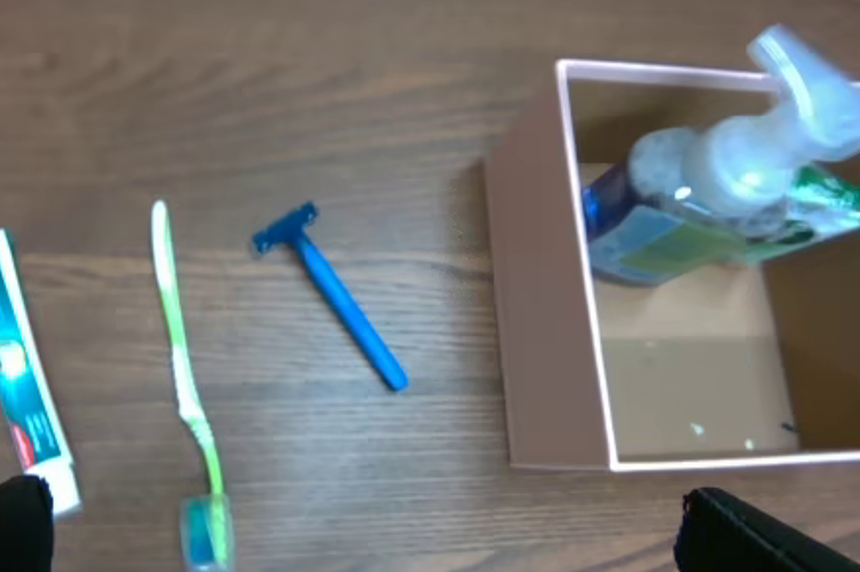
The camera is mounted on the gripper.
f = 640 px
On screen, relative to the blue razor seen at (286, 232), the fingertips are lower.
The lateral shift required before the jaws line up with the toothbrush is 8.0 centimeters to the left.
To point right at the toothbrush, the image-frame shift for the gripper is down.
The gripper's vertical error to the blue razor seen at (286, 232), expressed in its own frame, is 5.6 centimeters down.
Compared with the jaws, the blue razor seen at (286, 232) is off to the left.
